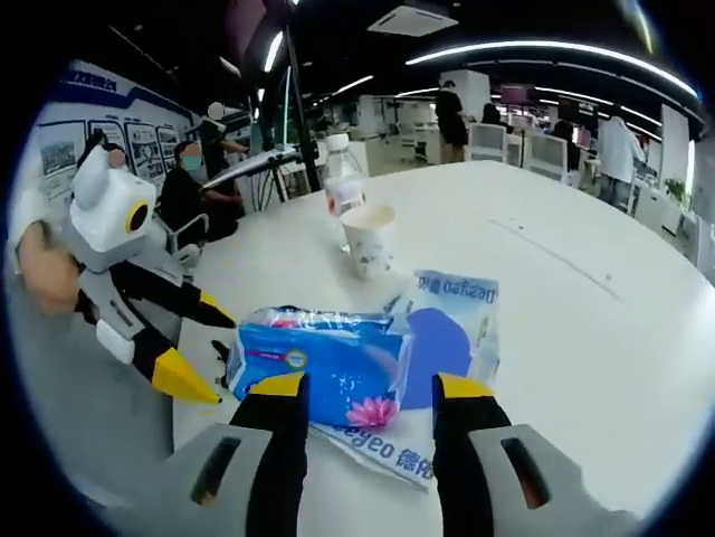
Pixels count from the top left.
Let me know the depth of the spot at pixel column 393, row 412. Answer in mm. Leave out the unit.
142
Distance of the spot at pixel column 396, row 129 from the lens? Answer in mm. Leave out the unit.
4591
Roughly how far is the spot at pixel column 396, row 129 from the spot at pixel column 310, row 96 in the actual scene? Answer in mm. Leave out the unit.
2109
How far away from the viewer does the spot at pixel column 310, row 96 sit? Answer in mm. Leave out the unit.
4086
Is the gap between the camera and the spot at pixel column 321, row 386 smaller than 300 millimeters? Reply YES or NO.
YES
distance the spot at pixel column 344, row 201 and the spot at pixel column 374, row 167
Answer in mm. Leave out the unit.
4295
